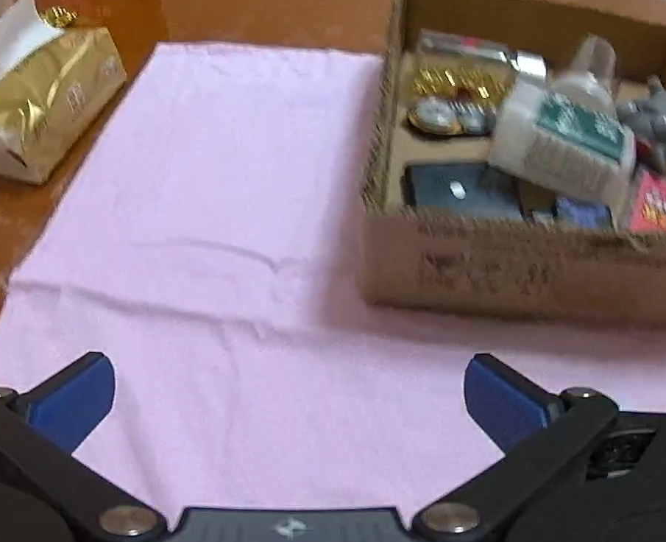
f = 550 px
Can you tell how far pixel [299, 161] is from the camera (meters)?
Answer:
Approximately 0.360m.
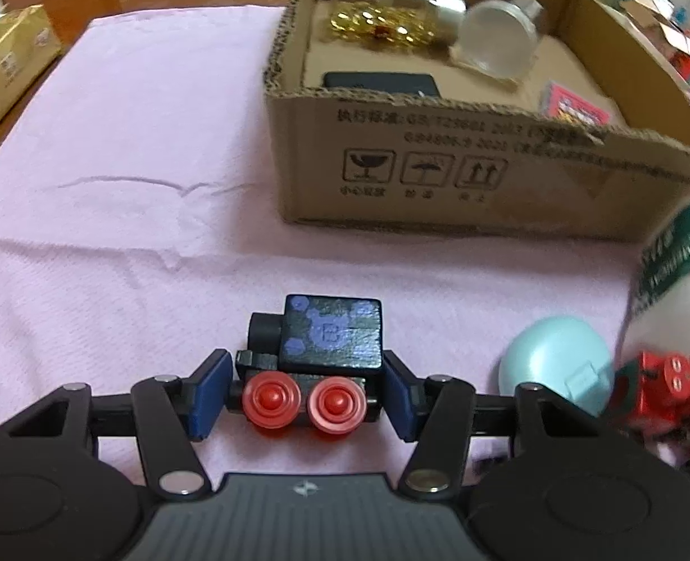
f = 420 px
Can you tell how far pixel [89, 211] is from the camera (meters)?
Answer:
Approximately 0.189m.
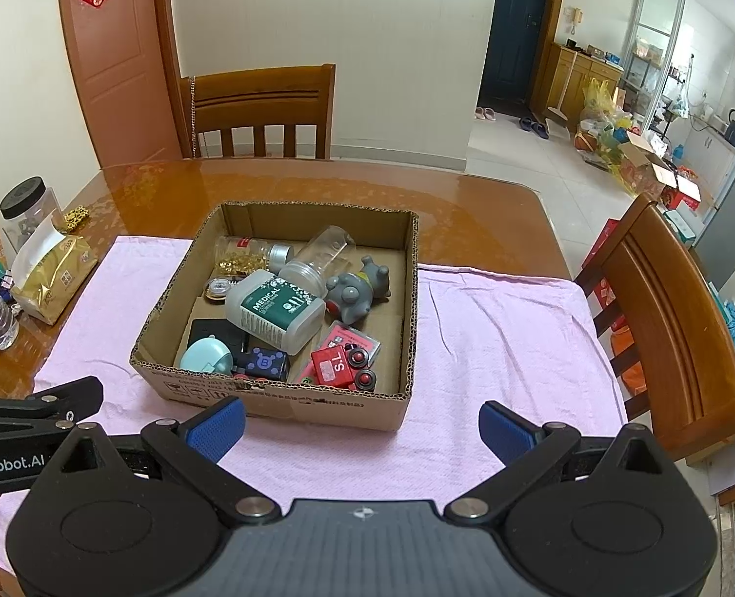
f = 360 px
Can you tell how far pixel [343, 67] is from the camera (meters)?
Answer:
Approximately 1.732m.
